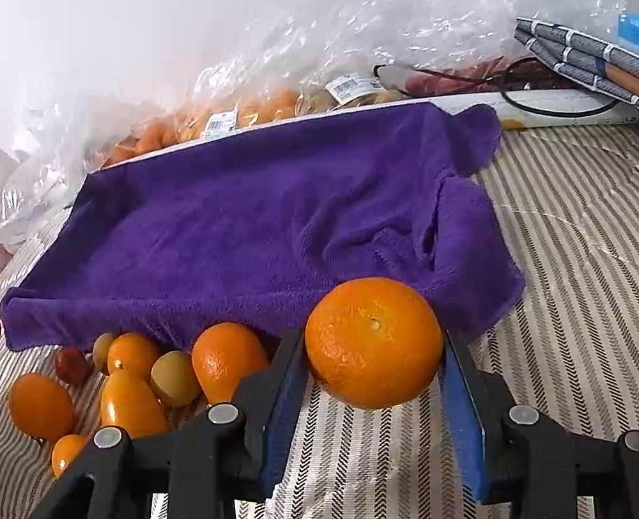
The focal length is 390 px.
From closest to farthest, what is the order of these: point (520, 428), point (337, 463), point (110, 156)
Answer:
point (520, 428) < point (337, 463) < point (110, 156)

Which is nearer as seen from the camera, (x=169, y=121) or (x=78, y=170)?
(x=78, y=170)

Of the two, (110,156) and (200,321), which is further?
(110,156)

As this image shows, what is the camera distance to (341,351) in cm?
9.9

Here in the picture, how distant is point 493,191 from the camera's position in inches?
9.47

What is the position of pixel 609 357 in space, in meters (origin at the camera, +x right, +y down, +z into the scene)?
(0.122, 0.044, 0.130)

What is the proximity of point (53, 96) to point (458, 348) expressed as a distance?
2.426 ft

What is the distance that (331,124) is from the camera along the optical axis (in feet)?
1.037

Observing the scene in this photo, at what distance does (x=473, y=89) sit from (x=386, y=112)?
0.091 m

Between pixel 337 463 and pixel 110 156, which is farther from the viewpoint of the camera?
pixel 110 156

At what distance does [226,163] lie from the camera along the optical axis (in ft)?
1.165

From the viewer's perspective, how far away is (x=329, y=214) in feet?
0.827

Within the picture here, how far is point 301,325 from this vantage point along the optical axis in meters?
0.165

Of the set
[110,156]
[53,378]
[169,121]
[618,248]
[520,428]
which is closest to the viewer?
[520,428]

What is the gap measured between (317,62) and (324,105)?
79 mm

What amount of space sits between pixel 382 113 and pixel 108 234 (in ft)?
0.913

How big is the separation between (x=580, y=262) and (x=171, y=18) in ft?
1.799

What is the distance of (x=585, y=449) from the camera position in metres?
0.059

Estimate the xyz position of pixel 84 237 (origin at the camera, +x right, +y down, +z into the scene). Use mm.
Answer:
(-225, -18, 325)

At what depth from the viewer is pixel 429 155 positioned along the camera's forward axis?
228 mm

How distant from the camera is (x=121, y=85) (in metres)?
0.510

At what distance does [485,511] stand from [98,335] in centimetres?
22.5

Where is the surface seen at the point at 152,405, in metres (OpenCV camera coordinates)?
(-0.078, 0.067, 0.160)
